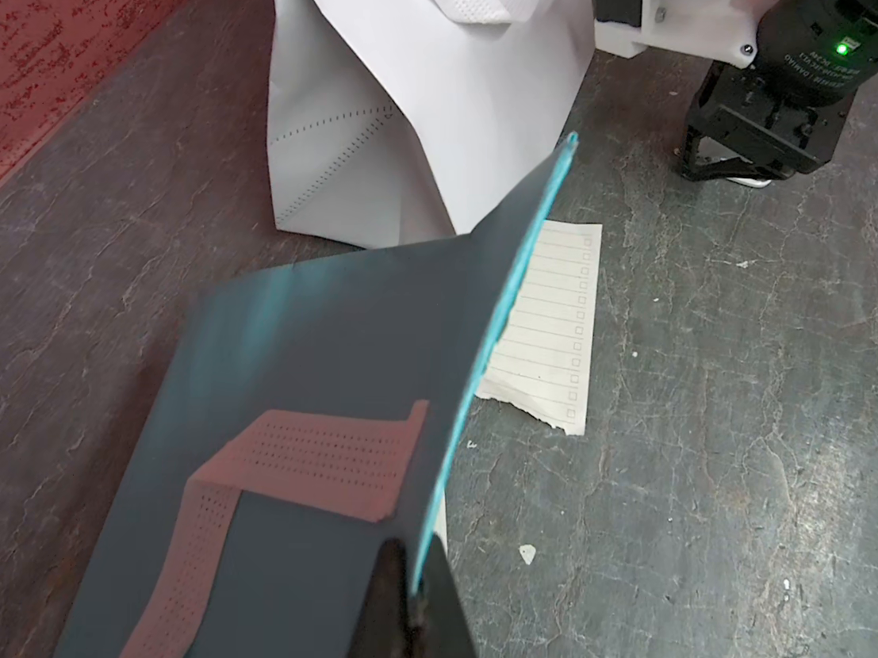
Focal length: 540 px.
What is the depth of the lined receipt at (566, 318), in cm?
35.3
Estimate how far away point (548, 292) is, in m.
0.352
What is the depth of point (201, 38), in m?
0.490
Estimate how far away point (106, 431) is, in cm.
33.9
